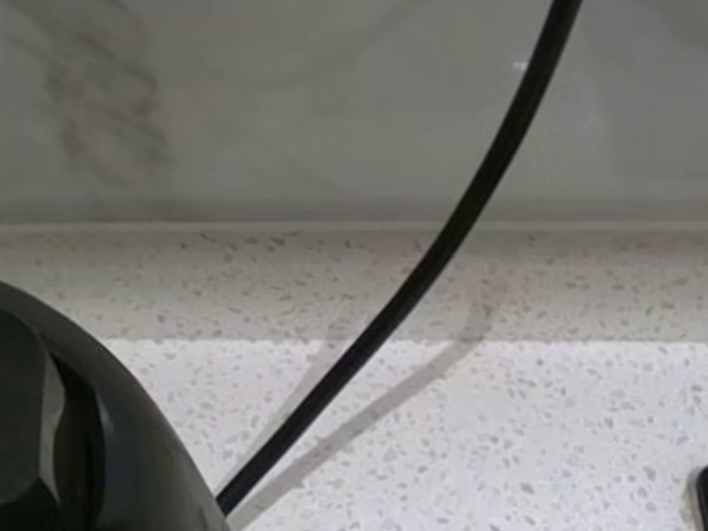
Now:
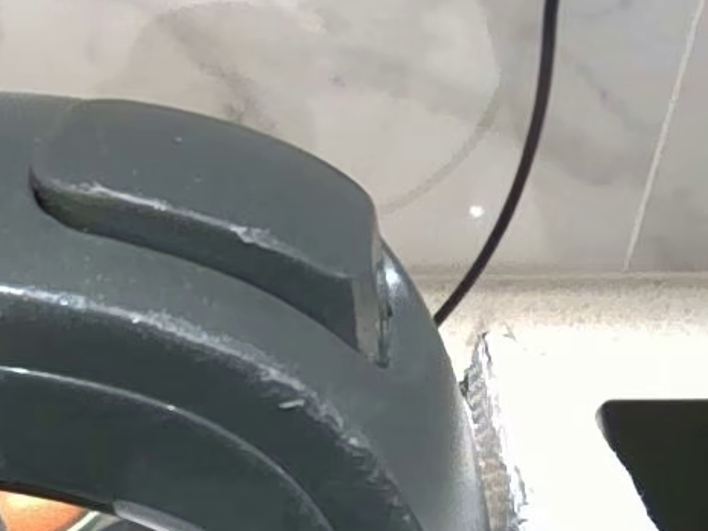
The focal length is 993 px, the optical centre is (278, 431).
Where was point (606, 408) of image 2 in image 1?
[705, 481]
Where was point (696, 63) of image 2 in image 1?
out of view
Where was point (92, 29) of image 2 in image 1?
out of view
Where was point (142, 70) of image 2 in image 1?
out of view
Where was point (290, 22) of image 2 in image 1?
out of view
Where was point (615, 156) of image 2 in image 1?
out of view
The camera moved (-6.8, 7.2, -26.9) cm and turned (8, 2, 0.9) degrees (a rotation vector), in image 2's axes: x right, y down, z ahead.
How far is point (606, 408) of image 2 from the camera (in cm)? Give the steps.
Match in image 1: (705, 481)
Lens distortion: small
Without the rotation = (705, 481) rotated by (-8, -2, -0.9) degrees = (673, 614)
Shift in y = 614 - 408 = 206 px
Pixels from centre = 614 - 431 = 183 px
Depth = (focal length * move down - pixels from centre * move ahead) / shift = (993 * 7.2 - 183 * (-26.9)) / 206 = (7149.6 - (-4922.7)) / 206 = 12072.3 / 206 = 58.6 cm
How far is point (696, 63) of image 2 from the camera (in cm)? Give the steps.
Match in image 1: out of view, so can't triangulate
Estimated depth ~ 50.7 cm
